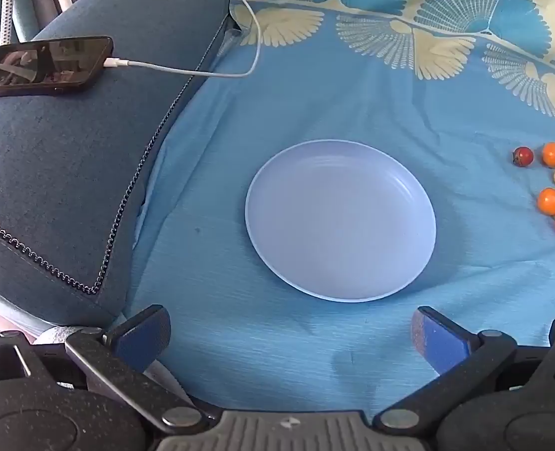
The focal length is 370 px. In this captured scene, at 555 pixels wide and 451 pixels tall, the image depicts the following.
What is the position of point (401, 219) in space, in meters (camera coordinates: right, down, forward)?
(0.131, -0.007, 0.378)

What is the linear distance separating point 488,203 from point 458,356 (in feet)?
1.228

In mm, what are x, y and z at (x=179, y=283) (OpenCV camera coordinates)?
(-94, 56, 343)

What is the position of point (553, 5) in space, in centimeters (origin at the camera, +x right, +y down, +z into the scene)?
(52.2, -42.1, 46.5)

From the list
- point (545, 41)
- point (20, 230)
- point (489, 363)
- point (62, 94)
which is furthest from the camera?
point (545, 41)

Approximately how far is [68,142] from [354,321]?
0.953ft

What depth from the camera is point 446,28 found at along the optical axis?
22.23 inches

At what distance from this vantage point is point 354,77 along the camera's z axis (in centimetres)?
51.1

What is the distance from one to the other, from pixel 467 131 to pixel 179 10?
428 millimetres

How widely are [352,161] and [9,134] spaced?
1.159ft

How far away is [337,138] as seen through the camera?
0.444 metres

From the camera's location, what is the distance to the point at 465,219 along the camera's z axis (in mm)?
390

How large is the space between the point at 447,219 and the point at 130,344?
375 mm

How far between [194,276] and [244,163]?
0.490 ft

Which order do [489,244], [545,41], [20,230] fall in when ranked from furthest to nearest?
1. [545,41]
2. [489,244]
3. [20,230]

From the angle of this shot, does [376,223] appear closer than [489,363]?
No

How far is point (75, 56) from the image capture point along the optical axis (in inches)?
11.08

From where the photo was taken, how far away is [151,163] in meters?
0.403

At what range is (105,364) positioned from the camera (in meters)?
0.078

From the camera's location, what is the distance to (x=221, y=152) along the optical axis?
434 millimetres

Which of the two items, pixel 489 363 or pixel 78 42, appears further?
pixel 78 42

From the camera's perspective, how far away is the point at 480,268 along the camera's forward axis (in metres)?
0.353

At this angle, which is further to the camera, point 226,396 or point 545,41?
point 545,41
